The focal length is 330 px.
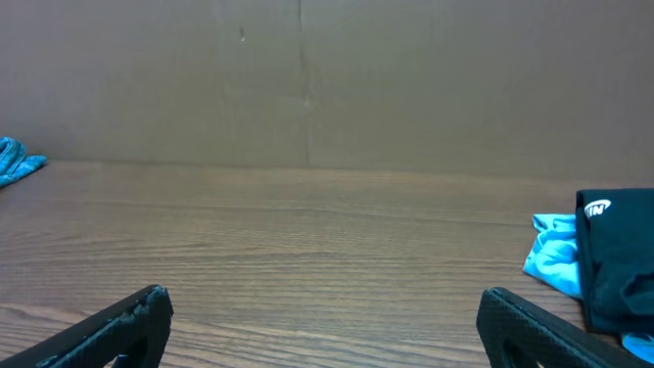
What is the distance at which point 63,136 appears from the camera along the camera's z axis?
69.6cm

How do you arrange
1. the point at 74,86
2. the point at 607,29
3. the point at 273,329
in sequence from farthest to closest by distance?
the point at 74,86
the point at 607,29
the point at 273,329

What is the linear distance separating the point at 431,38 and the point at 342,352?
467 millimetres

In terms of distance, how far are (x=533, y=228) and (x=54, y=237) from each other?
661 mm

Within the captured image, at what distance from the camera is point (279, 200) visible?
53.5 centimetres

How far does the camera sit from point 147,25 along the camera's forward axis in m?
0.570

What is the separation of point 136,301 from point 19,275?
0.446 metres

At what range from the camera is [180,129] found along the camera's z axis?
2.129 ft

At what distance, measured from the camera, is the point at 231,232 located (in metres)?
0.456

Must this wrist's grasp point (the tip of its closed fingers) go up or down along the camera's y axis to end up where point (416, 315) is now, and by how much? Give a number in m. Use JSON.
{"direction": "down", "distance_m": 0.094}

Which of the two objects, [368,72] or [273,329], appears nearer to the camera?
[273,329]

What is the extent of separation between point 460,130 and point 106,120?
2.238ft

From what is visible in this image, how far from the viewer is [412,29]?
518 millimetres

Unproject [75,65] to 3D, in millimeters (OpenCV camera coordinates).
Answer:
(-472, -222, 622)

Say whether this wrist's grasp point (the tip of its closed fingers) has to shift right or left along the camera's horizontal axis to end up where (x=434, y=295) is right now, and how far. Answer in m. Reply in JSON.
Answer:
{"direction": "right", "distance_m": 0.115}

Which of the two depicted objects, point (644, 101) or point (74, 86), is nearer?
point (644, 101)

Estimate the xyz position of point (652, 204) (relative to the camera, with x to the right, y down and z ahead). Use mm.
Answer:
(329, 22, 330)

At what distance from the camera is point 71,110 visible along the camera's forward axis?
666 millimetres

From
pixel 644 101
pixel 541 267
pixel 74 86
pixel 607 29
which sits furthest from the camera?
pixel 74 86

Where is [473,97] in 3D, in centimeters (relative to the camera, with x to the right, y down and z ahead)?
(24.9, -14.1, 54.9)

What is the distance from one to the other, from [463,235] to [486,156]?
0.715 ft

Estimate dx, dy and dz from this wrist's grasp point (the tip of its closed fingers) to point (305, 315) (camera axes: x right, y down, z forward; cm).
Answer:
(-1.8, 9.5, 22.9)

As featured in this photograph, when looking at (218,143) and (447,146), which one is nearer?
(447,146)

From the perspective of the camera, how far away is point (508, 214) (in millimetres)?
483

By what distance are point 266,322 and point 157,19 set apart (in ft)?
1.750

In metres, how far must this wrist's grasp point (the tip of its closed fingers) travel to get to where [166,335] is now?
0.045

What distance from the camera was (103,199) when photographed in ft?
1.818
